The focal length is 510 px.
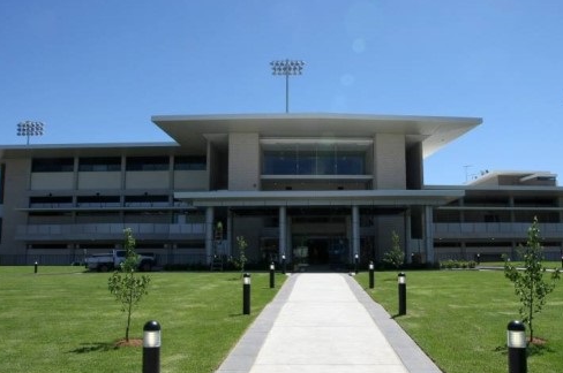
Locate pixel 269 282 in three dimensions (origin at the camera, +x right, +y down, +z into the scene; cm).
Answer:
(-57, 465, 2422)

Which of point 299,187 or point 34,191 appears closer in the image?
point 299,187

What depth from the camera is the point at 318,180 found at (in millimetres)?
48919

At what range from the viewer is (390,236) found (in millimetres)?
47905

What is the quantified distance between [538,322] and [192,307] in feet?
31.6

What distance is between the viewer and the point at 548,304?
1520 centimetres

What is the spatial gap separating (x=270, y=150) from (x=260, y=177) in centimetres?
371

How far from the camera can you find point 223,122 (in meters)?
45.9

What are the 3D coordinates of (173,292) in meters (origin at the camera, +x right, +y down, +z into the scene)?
(-4.29, 4.27, 20.24)

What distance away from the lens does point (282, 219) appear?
132 feet

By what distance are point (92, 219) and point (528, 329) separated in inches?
2176

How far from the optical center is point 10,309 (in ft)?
50.9

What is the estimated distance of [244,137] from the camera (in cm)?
4794

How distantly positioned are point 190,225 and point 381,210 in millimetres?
20279

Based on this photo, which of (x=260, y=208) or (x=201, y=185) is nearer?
(x=260, y=208)

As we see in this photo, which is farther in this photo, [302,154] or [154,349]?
[302,154]

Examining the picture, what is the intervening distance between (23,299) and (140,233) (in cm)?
3600

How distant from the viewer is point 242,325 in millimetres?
11906

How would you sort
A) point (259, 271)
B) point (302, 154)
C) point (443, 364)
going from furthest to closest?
point (302, 154) → point (259, 271) → point (443, 364)

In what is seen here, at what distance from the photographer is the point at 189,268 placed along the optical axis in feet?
136

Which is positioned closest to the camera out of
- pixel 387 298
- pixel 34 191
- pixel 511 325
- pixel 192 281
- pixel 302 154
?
pixel 511 325

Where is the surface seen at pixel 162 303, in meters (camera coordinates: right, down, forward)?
(-3.92, 3.87, 16.73)

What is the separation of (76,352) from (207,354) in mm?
2382
